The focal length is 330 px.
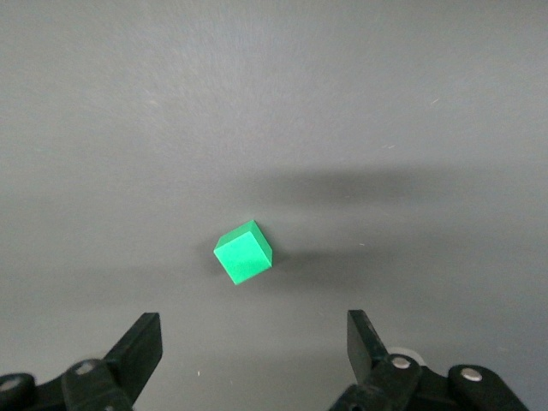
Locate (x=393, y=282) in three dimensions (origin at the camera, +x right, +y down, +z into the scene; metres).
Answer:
(0.109, 0.068, 0.310)

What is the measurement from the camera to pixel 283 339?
0.325 m

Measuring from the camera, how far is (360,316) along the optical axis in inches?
5.52

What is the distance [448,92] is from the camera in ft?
0.887

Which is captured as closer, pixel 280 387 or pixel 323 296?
pixel 323 296

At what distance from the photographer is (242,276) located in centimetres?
27.0

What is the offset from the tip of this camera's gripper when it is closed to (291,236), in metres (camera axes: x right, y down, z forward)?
(0.024, -0.037, 0.136)

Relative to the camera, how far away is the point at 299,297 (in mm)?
314

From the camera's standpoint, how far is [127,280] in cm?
31.0

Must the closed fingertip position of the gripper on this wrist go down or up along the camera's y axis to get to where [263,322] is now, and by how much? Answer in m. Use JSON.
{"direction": "down", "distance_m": 0.047}

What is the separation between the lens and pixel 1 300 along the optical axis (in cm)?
31.6

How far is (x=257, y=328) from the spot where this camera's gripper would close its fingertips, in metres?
0.167

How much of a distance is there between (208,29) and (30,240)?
0.805 feet

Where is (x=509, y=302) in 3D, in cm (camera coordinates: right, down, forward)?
(22.2, 8.9, 31.5)

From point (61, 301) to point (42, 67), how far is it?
21.1 cm

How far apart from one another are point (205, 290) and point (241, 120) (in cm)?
16.0

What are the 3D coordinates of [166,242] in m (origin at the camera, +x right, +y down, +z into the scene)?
(-0.100, 0.031, 0.302)

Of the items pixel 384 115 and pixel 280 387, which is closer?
pixel 384 115

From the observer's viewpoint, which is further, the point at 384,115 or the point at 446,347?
the point at 446,347

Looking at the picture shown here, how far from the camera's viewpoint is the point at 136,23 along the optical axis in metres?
0.259

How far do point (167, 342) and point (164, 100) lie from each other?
0.751ft

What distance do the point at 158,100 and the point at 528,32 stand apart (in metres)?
0.300

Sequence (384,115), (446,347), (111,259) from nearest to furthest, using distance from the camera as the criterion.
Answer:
(384,115), (111,259), (446,347)

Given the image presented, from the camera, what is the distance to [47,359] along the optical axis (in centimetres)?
33.1

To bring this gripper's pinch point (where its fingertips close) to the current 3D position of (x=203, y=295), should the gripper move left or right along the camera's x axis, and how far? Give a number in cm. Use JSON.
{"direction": "left", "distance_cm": 5.9}

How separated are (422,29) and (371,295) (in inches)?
9.11

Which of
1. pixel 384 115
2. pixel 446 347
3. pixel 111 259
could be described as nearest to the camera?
pixel 384 115
